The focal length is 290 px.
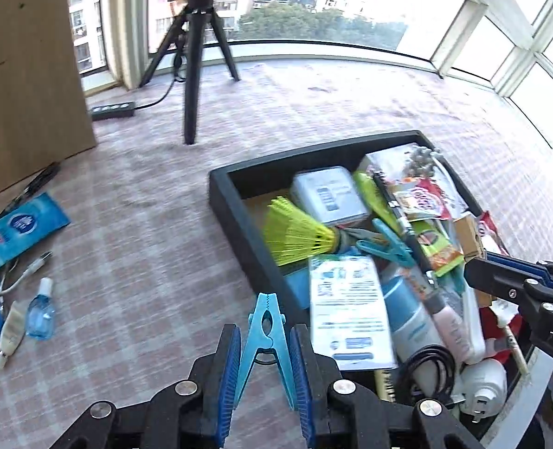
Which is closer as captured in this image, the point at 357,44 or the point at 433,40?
the point at 357,44

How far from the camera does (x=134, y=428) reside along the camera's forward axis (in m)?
0.055

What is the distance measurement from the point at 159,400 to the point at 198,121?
1.109ft

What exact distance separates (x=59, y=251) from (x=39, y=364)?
0.110 meters

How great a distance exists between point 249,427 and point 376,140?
33.1cm

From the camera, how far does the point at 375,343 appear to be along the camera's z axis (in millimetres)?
169

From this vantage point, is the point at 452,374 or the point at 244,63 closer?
the point at 452,374

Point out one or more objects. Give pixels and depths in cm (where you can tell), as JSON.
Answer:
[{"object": "power strip", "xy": [113, 111], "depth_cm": 31.1}, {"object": "blue plastic clothespin", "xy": [265, 328], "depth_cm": 11.7}, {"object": "black container", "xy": [234, 217], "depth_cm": 22.2}, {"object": "blue wipes pack", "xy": [10, 226]}, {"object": "cream tube", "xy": [10, 333]}, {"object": "black tripod", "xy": [191, 59], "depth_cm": 26.7}]

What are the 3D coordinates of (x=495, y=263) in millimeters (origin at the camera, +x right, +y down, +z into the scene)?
(125, 18, 126)

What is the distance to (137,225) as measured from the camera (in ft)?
0.817

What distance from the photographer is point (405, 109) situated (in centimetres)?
49.7

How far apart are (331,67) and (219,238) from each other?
44.9 cm

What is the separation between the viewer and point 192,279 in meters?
0.235

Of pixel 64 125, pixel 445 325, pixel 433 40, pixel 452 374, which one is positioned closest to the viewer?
pixel 452 374

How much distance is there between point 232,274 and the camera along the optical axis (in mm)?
245

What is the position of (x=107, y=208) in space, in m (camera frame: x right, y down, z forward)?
(-0.169, -0.020, 0.251)

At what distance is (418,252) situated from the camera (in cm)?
22.6

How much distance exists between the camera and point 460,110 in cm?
61.8
